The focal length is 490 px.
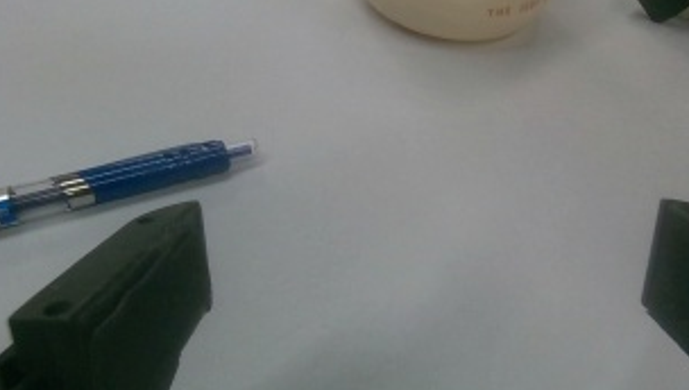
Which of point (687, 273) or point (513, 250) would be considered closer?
point (687, 273)

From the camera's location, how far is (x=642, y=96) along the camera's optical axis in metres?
0.22

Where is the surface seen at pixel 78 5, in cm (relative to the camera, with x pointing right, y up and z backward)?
(-12.9, 9.2, -24.7)

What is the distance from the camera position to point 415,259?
158mm

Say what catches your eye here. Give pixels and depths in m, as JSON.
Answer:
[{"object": "blue pen", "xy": [69, 191], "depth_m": 0.159}]

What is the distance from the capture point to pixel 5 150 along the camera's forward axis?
18.2 centimetres

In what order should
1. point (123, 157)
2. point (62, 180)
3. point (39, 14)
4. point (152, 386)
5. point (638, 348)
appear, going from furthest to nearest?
point (39, 14), point (123, 157), point (62, 180), point (638, 348), point (152, 386)

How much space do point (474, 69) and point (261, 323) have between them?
155 mm

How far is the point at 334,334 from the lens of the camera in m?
0.14

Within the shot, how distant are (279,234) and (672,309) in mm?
112

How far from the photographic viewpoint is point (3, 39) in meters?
0.23

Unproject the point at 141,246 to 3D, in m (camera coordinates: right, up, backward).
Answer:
(-0.031, -0.008, -0.078)

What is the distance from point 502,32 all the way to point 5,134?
21.3cm

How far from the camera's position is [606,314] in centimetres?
14.7

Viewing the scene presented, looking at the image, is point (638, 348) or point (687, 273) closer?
point (687, 273)

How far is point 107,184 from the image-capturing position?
6.43 inches

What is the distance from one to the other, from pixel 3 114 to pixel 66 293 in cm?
16.5

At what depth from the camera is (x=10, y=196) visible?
15.5 cm
